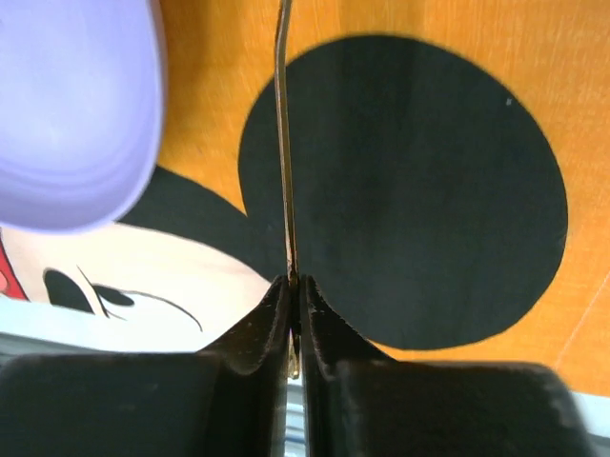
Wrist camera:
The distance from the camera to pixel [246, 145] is 15.4 cm.
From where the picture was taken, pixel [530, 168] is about 13.1 cm away.
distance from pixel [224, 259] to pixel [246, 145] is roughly 7.2 cm
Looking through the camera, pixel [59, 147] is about 17.3 cm away.
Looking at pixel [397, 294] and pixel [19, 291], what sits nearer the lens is pixel [397, 294].
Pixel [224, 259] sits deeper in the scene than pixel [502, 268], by 4.0 cm.
